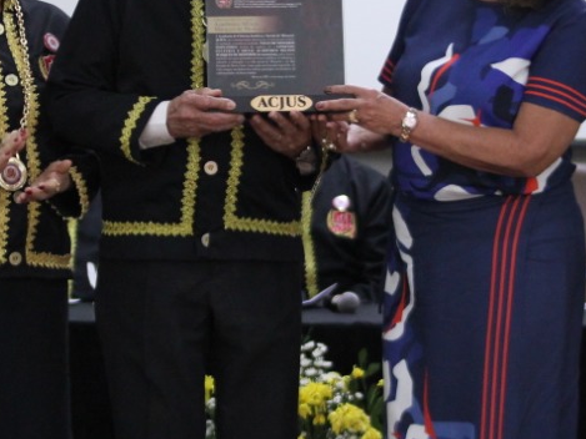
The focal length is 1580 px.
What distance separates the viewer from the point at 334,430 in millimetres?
3512

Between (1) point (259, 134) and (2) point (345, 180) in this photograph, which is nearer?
(1) point (259, 134)

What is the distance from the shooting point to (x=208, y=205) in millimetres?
2998

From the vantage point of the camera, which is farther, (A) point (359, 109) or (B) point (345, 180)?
(B) point (345, 180)

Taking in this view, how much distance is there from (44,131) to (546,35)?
983 mm

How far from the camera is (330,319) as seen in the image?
388 cm

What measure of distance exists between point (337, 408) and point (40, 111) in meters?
0.99

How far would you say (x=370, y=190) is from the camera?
15.4 feet

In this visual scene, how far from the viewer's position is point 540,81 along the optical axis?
292 cm

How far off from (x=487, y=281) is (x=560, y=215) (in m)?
0.19

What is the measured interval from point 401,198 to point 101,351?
0.72 meters

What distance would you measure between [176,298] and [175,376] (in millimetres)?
152

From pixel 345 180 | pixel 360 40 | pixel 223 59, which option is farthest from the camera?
pixel 360 40

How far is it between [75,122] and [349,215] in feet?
5.47

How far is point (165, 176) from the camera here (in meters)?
3.00

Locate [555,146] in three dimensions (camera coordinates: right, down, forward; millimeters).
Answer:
(476, -133, 2909)

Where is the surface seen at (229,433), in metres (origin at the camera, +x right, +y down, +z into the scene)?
(-0.12, 0.41, 3.06)

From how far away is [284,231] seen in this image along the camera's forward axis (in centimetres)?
307

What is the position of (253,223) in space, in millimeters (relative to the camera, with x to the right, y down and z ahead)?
(-77, 8, 3024)

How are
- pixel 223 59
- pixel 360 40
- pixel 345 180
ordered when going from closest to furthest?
1. pixel 223 59
2. pixel 345 180
3. pixel 360 40

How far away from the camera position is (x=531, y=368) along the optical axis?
2966 mm

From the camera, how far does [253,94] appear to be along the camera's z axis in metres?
2.86
